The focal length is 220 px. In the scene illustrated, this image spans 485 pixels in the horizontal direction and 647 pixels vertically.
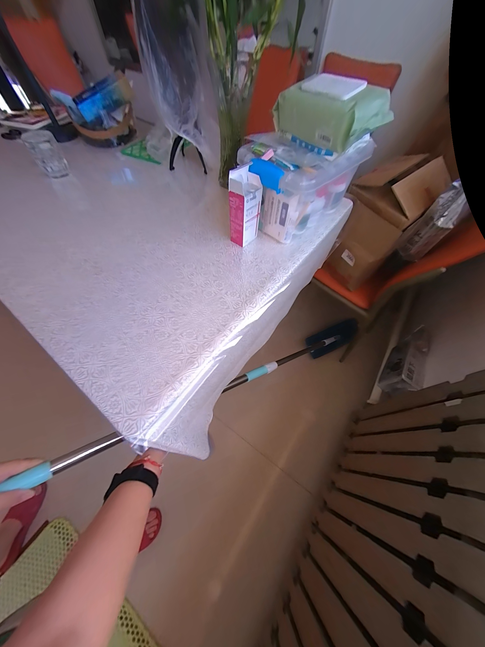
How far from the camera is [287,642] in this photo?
1.668ft

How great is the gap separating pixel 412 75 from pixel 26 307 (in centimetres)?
174.8

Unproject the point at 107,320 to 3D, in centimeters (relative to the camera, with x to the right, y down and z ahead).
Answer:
(-25.4, -0.6, 40.5)

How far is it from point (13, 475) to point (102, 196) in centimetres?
74.9

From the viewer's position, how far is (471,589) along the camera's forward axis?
0.864ft

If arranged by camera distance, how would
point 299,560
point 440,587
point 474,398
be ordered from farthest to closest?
1. point 299,560
2. point 474,398
3. point 440,587

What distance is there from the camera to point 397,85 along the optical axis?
1.031m

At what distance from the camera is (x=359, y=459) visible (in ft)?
2.131

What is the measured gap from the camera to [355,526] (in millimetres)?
506

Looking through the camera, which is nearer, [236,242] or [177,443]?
[177,443]

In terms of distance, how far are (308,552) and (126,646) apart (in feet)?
2.183

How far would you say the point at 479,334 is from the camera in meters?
0.742

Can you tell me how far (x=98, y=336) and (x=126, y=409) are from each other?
0.483 feet

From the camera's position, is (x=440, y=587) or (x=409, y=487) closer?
(x=440, y=587)

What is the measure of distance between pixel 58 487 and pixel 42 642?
1.422 meters

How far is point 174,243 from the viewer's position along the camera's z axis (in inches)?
20.70

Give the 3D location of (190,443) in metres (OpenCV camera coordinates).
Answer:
(-0.103, 0.237, 0.425)

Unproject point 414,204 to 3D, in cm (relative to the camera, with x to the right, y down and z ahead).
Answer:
(48.3, -33.3, 60.5)

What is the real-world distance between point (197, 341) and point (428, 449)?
1.676ft

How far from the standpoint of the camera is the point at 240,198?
0.426 meters

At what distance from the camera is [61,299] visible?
0.428 metres

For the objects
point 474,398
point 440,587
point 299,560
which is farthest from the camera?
point 299,560
